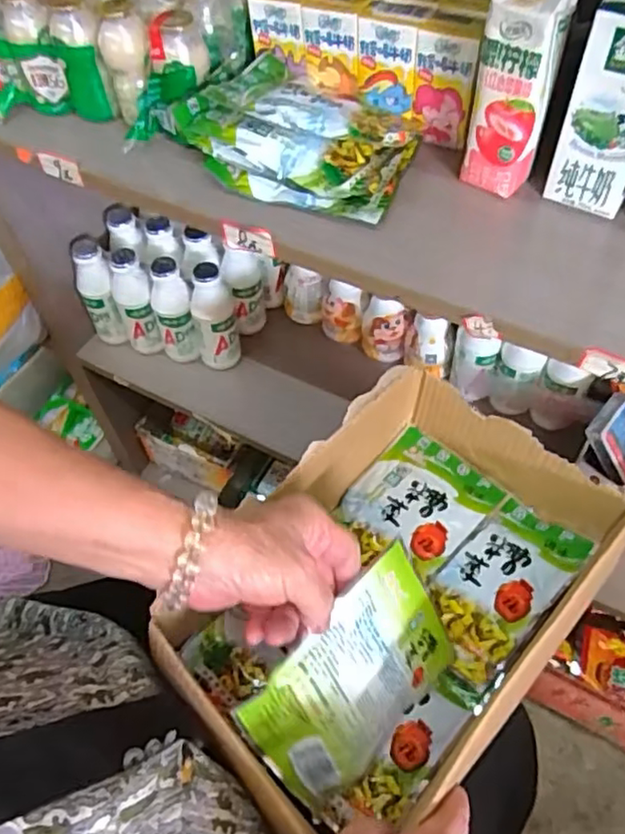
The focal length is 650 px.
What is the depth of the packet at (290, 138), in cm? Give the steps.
Endpoints: (163, 109), (384, 215)
Actual size ≈ 18.8 cm
Apparent size = √((384 − 163)² + (215 − 109)²) = 245 px
Distance from the camera = focal length × actual size / apparent size = 650 × 18.8 / 245 = 49.9 cm
